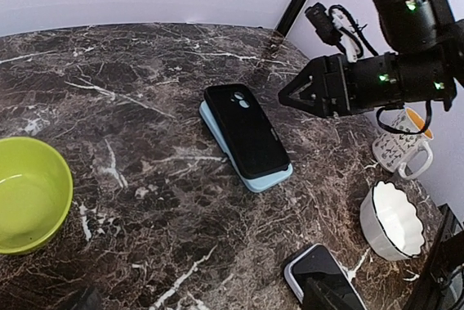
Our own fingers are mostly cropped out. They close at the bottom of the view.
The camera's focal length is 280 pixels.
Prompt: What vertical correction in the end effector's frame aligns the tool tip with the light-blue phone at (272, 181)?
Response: 8.8 cm down

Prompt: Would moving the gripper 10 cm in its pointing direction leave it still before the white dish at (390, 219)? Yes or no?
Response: yes

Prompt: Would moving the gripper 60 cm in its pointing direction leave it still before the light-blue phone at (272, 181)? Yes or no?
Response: no

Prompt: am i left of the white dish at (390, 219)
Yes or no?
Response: yes

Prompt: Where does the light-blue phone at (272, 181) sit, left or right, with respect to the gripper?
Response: right

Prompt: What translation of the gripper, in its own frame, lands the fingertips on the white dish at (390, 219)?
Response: 32.9 cm right, 17.6 cm down, 25.2 cm forward

